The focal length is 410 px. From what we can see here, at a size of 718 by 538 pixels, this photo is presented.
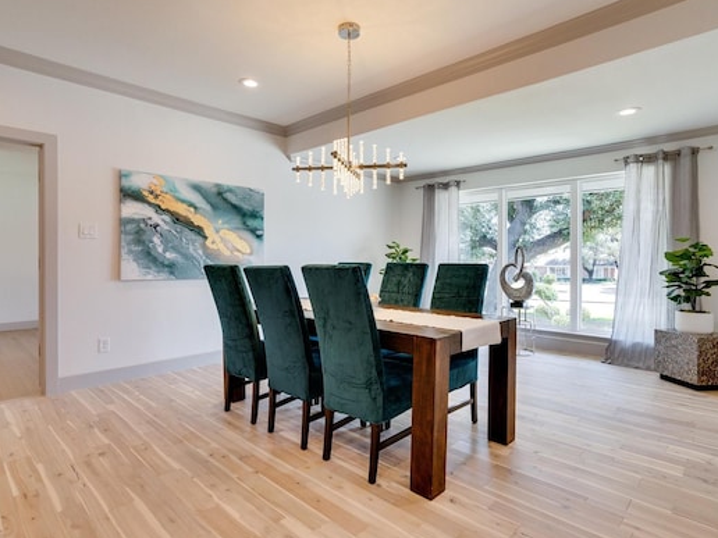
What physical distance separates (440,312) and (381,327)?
32.5 inches

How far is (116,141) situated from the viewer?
362cm

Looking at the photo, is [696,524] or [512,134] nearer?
[696,524]

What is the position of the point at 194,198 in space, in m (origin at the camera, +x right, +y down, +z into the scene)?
(-1.67, -0.72, 4.08)

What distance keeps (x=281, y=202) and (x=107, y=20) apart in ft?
8.21

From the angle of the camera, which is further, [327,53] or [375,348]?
[327,53]

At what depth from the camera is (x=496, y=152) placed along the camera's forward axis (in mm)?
4935

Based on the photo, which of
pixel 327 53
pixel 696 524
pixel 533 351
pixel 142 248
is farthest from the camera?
pixel 533 351

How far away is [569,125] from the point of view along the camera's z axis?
391cm

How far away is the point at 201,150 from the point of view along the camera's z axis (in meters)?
4.17

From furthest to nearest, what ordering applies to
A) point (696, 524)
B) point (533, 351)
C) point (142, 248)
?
1. point (533, 351)
2. point (142, 248)
3. point (696, 524)

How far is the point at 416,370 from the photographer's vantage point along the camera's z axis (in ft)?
6.65

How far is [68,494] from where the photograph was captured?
1.94 m

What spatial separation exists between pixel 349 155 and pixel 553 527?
7.89ft

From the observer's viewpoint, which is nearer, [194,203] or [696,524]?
[696,524]

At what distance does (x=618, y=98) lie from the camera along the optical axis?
127 inches

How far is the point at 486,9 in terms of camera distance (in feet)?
8.36

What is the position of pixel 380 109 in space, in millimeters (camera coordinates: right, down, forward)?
(205, -1530, 3861)

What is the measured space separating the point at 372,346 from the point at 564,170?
4216 millimetres

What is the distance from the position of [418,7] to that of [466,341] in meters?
2.07

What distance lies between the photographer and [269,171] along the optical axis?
475 centimetres

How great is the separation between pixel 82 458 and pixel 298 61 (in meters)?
3.08

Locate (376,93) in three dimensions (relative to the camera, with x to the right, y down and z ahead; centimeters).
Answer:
(16, -167, 383)
